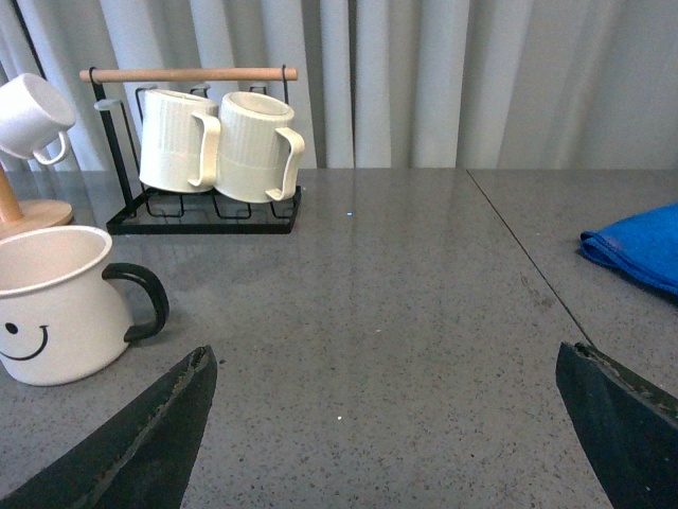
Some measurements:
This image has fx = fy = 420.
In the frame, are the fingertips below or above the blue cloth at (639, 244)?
below
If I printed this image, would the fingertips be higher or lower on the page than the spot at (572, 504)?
higher
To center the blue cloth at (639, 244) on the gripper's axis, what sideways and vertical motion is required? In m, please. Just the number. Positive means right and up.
[0.296, -0.130]
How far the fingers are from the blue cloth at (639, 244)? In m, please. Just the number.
0.442
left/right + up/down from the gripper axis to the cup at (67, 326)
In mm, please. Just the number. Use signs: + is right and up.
[-189, -107]
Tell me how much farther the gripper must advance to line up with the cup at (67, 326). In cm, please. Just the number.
14.2
